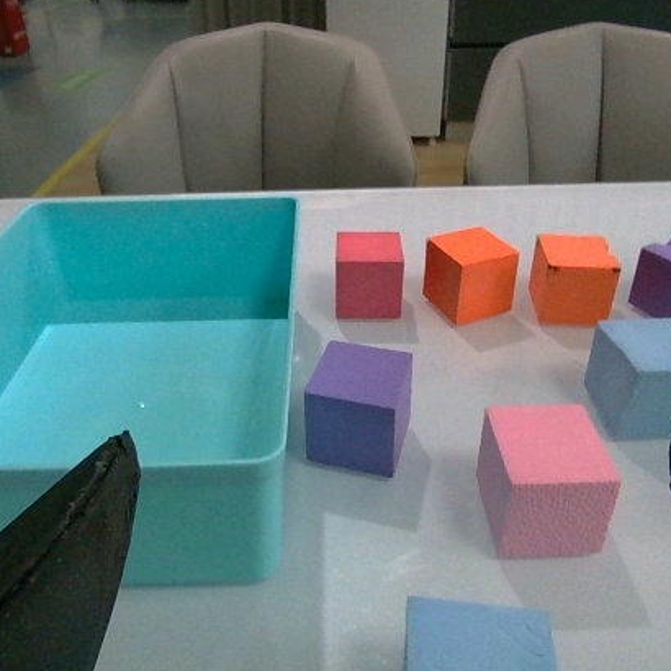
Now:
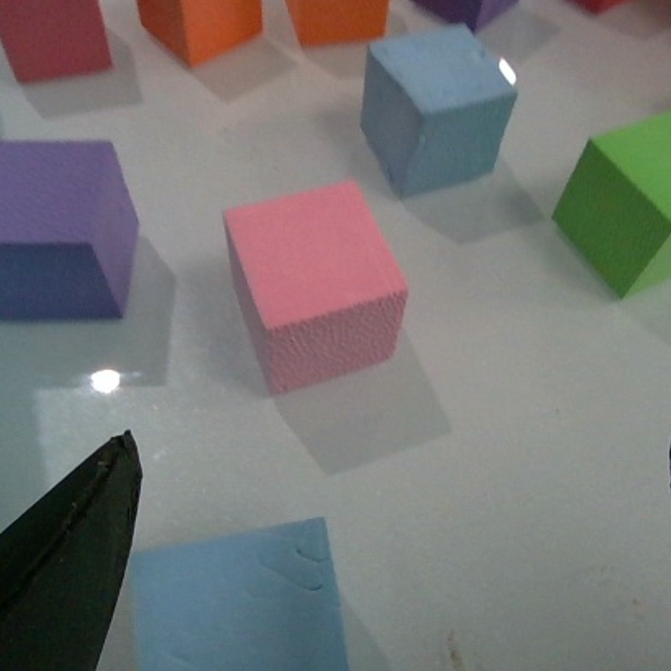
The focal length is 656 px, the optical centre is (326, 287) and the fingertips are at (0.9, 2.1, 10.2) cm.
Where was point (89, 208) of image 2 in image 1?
[395, 389]
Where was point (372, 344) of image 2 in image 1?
[586, 529]
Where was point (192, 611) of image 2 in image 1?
[449, 642]
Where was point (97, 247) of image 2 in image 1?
[396, 415]
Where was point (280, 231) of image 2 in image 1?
[526, 425]
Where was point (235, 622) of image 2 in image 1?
[478, 658]
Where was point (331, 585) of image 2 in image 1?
[551, 656]
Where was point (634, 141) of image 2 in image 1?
out of view
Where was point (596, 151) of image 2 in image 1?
out of view
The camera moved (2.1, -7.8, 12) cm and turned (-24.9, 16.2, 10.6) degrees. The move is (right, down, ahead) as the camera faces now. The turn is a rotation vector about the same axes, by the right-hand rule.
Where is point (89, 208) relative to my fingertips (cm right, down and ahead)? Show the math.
Same point in image 1: (395, 389)
Lens distortion: small
Corrected for the turn = (395, 389) rotated by (24.9, -16.2, -10.6) degrees = (196, 100)
Disparity in y = 100 - 208 = -108 px
Pixels from centre = 100 - 287 = -187 px
Depth = (focal length · move down - pixels from centre · move ahead) / disparity = (656 · (-7.8) - (-187) · 12) / (-108) = (-5116.8 - (-2244)) / (-108) = -2872.8 / (-108) = 26.6 cm
Right of the camera = (x - centre x) · depth / focal length = (89 - 326) · 26.6 / 656 = -9.6 cm
Down from the camera = (y - centre y) · depth / focal length = (208 - 287) · 26.6 / 656 = -3.2 cm
From the fingertips = (right, down, depth) - fingertips = (-9.6, -3.2, 26.6) - (0.9, 2.1, 10.2) = (-10.5, -5.3, 16.4) cm
Between the fingers? no
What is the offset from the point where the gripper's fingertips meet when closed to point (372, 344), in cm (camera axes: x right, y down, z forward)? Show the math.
Same point in image 1: (586, 529)
Lens distortion: small
Corrected for the turn = (586, 529) rotated by (24.9, -16.2, -10.6) degrees = (390, 198)
Disparity in y = 198 - 344 = -146 px
Pixels from centre = 198 - 287 = -89 px
Depth = (focal length · move down - pixels from centre · move ahead) / disparity = (656 · (-7.8) - (-89) · 12) / (-146) = (-5116.8 - (-1068)) / (-146) = -4048.8 / (-146) = 27.7 cm
Right of the camera = (x - centre x) · depth / focal length = (372 - 326) · 27.7 / 656 = 1.9 cm
Down from the camera = (y - centre y) · depth / focal length = (344 - 287) · 27.7 / 656 = 2.4 cm
From the fingertips = (right, down, depth) - fingertips = (1.9, 2.4, 27.7) - (0.9, 2.1, 10.2) = (1.0, 0.3, 17.5) cm
Between the fingers? no
